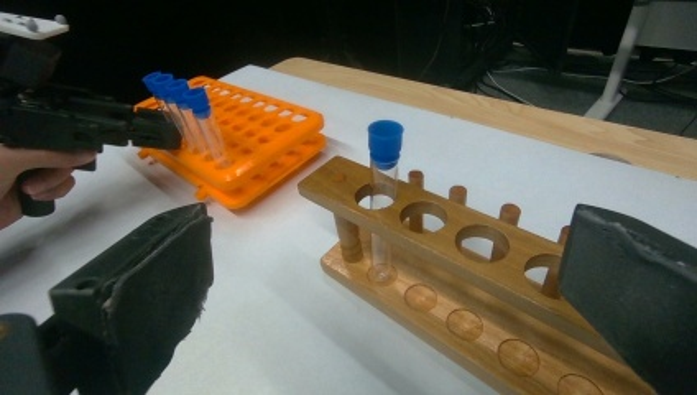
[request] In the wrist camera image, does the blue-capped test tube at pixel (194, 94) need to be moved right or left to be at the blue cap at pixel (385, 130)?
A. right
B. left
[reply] A.
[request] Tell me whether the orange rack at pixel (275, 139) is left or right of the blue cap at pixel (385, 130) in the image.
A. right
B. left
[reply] B.
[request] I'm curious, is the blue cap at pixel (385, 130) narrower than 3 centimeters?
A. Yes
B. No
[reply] A.
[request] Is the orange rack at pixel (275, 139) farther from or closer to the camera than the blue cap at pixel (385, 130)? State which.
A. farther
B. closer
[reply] A.
